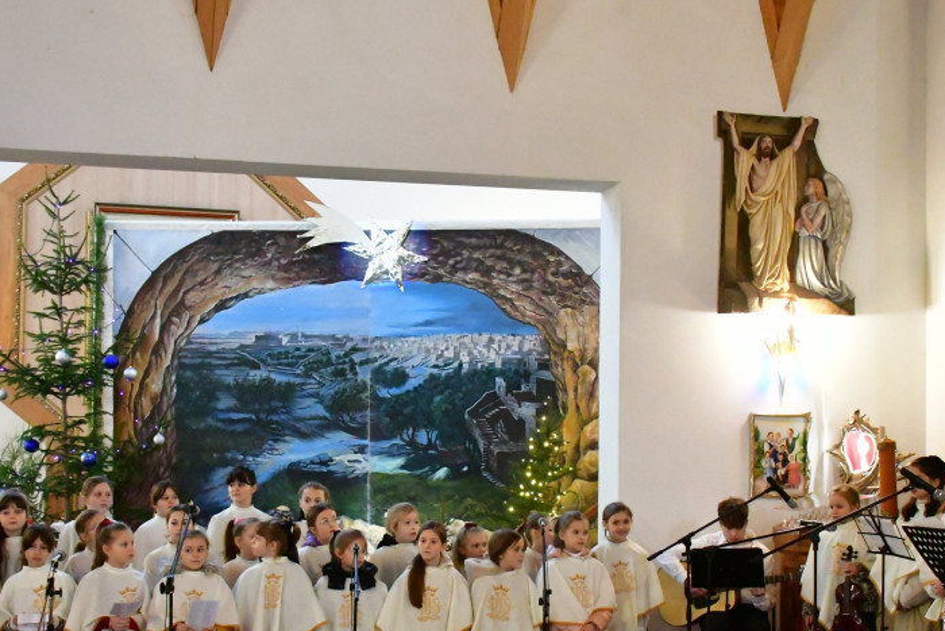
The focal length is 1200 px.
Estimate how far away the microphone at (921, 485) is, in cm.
593.8
